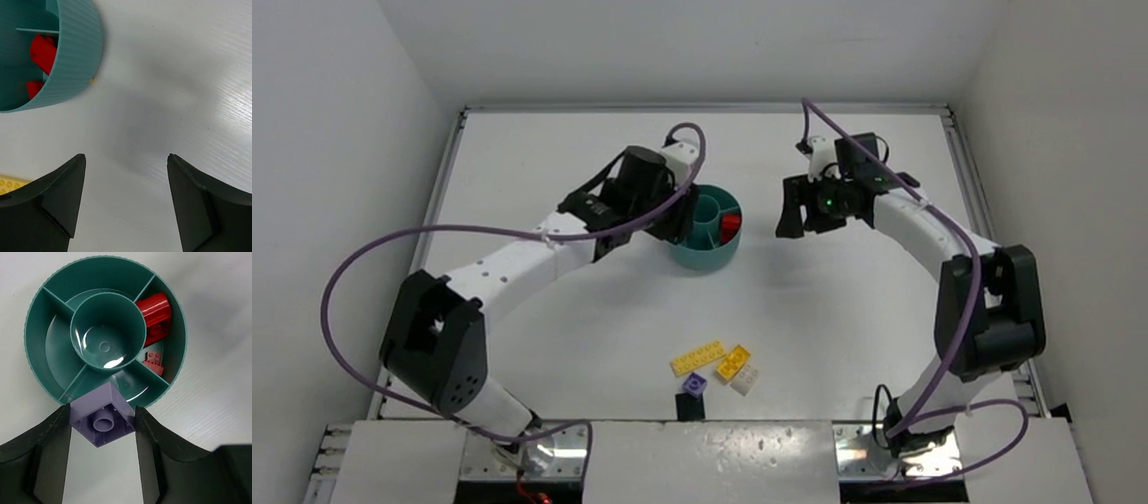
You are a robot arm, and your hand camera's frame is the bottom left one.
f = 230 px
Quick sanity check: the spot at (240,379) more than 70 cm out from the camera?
no
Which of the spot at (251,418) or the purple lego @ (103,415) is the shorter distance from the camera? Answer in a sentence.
The spot at (251,418) and the purple lego @ (103,415) differ in depth, and the closer of them is the purple lego @ (103,415).
